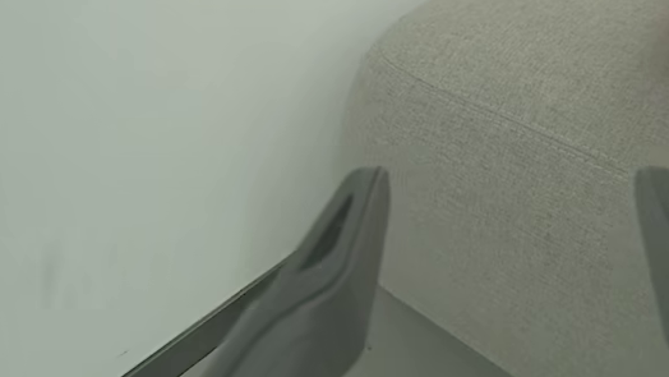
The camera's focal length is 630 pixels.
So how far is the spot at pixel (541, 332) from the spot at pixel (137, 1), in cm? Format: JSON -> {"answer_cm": 35.8}
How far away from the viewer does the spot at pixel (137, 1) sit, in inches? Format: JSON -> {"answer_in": 18.6}
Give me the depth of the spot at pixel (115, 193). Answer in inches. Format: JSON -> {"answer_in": 21.3}
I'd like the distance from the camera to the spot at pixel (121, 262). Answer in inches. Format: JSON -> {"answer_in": 22.8}
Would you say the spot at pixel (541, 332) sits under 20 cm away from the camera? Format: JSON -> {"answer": false}
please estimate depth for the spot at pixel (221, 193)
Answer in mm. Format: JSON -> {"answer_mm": 609}
